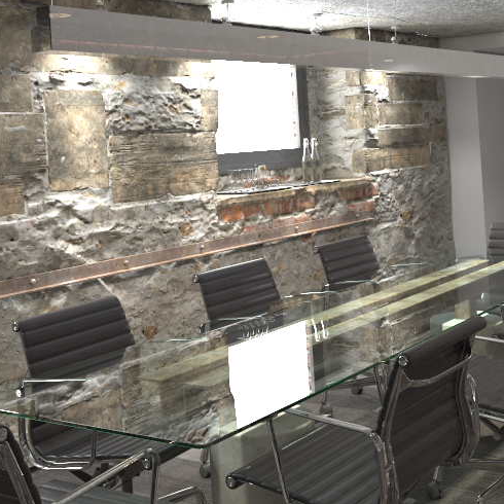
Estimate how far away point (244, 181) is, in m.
5.449
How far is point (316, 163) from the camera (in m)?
6.042
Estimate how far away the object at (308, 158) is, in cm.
600.0
